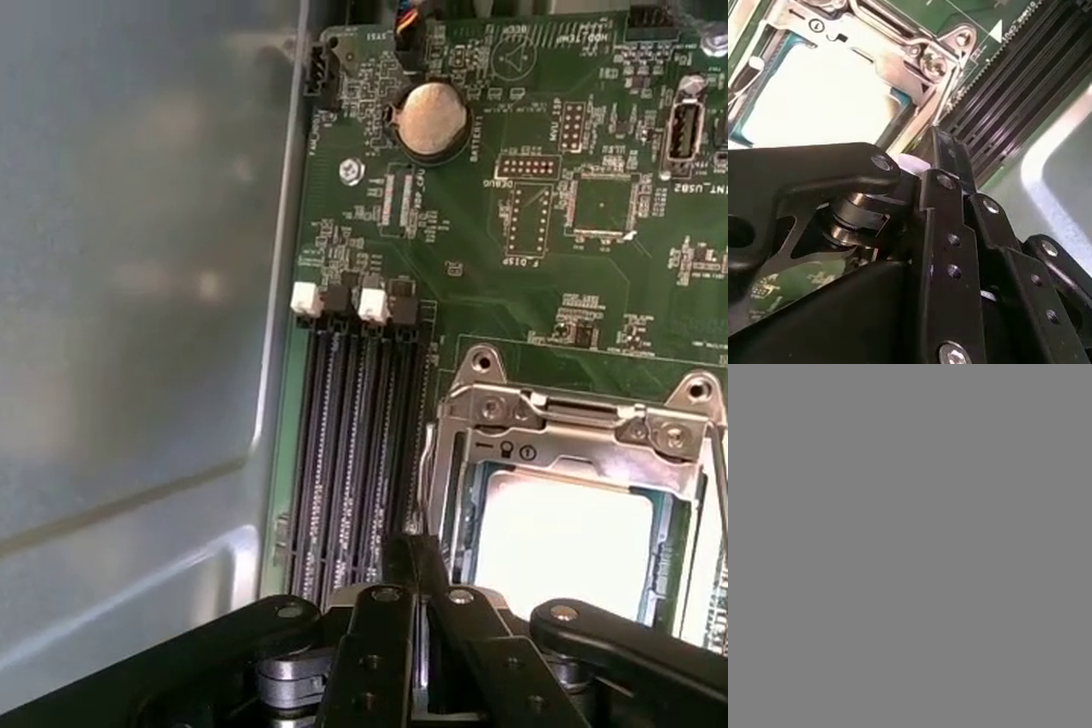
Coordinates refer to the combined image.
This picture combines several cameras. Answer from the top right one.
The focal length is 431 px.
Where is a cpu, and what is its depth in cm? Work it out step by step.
Location: (824, 94)
Endpoints: (759, 94), (890, 94)
Span in pixels = 890 - 759 = 131 px
Real span ~ 4.1 cm
Distance = focal length * real span / span in pixels = 431 * 4.1 / 131 = 13.5 cm
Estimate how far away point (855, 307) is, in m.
0.072
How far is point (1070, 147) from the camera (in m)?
0.183
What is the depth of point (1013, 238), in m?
0.113
